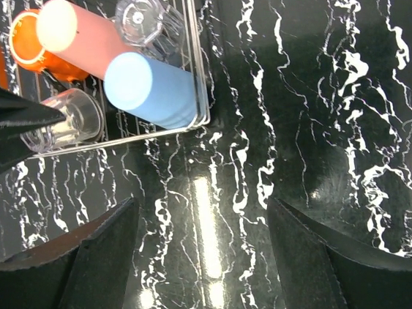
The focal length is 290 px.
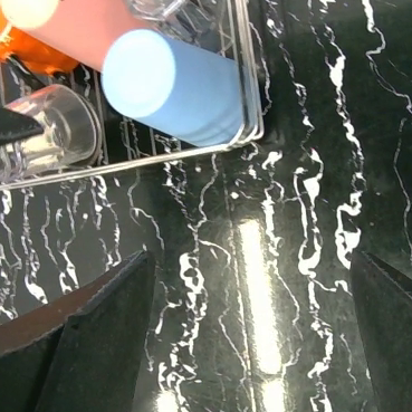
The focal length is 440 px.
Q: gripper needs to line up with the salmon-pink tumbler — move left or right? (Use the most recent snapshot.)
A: left
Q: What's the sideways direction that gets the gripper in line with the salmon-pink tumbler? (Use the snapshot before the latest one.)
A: left
